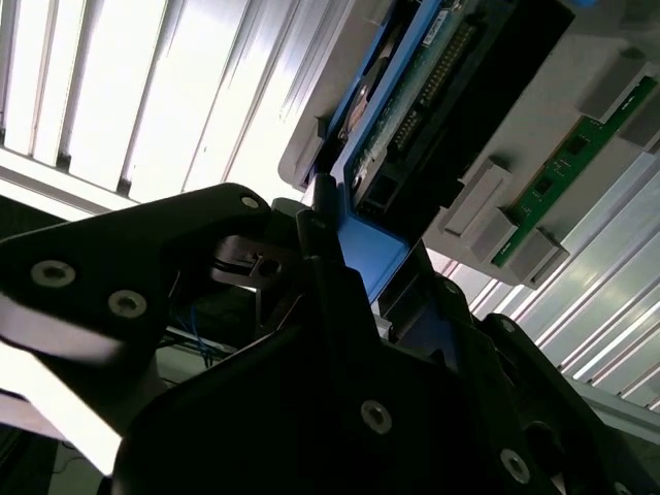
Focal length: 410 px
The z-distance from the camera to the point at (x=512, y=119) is 24.9 cm.
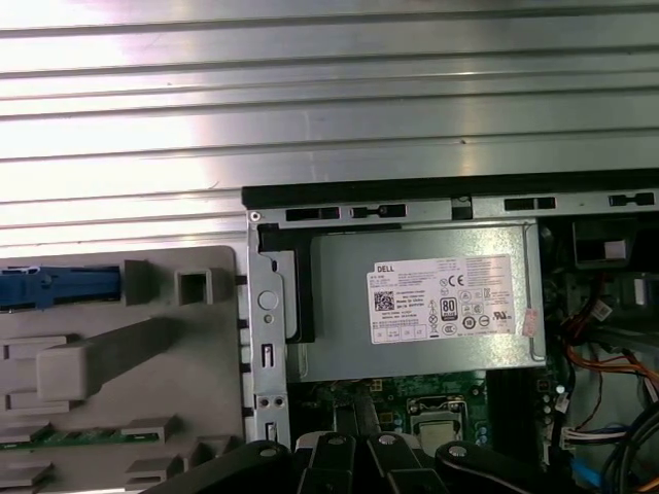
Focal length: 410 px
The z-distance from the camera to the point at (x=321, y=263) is 21.3 cm.
